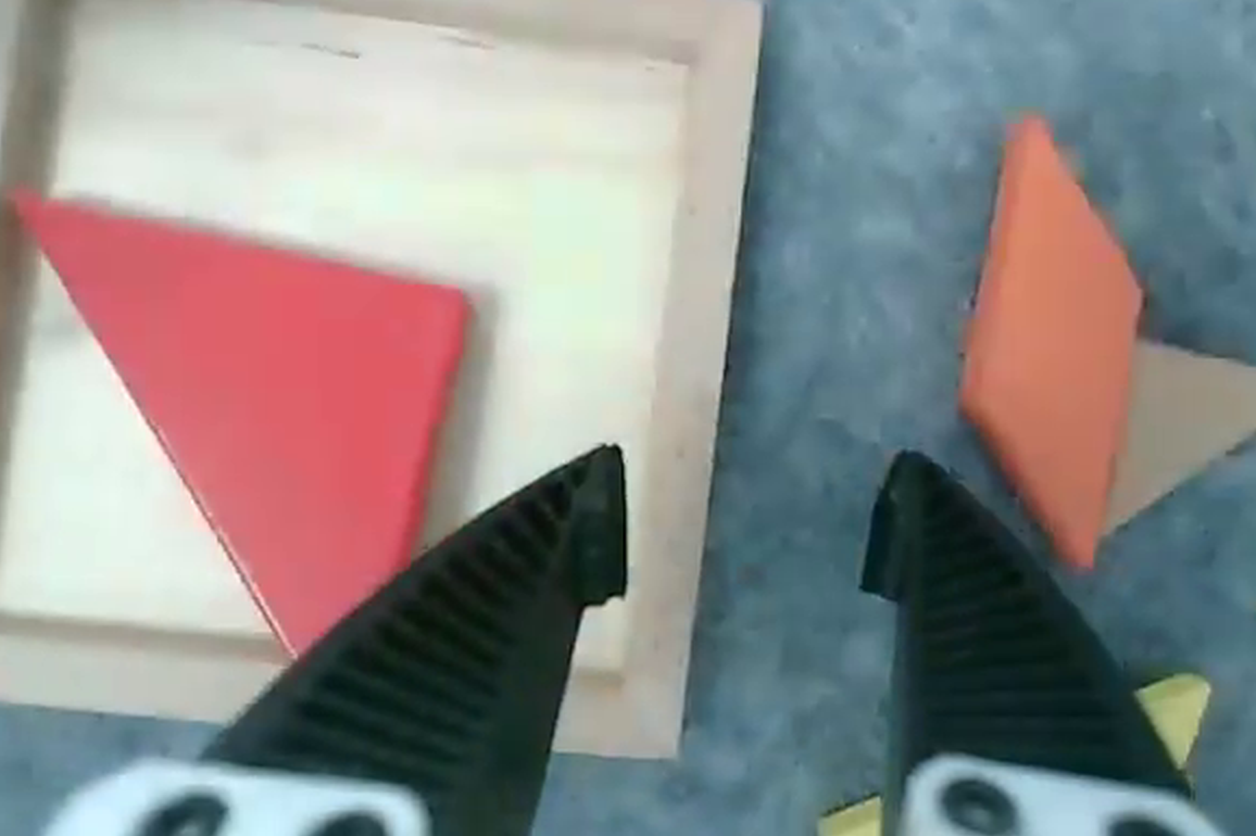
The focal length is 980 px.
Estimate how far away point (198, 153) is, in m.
0.157
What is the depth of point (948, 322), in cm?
16.9
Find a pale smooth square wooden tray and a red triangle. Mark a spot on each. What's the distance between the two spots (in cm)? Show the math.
Pale smooth square wooden tray: pixel (520, 133), depth ≈ 16.2 cm
Red triangle: pixel (287, 372), depth ≈ 15.0 cm
Difference in the image plane ≈ 5.1 cm
Depth difference = 16.2 − 15.0 = 1.2 cm
Distance = √(difference in the image plane² + depth difference²) = √(5.1² + 1.2²) = 5.2 cm
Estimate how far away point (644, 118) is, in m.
0.163
